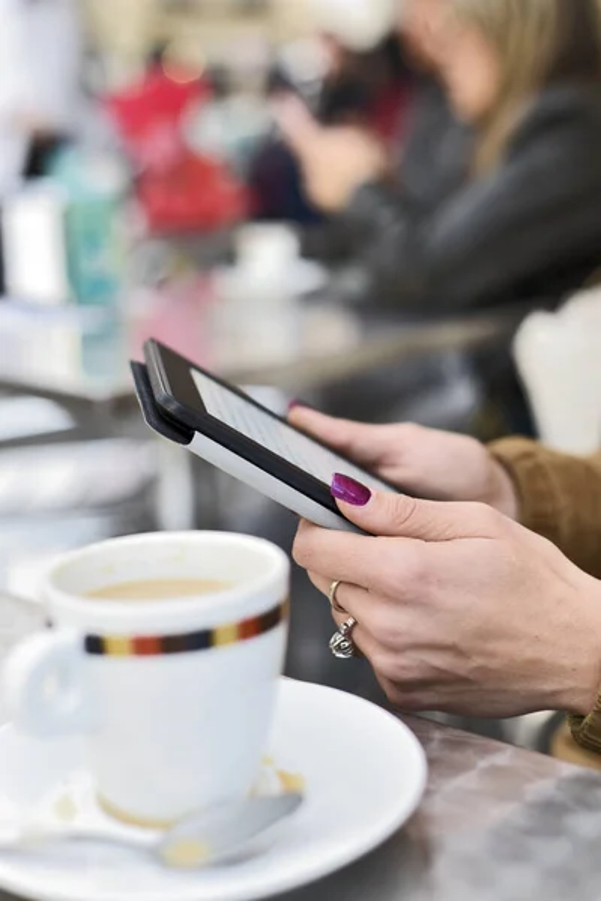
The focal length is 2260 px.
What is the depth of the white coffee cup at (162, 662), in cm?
72.3
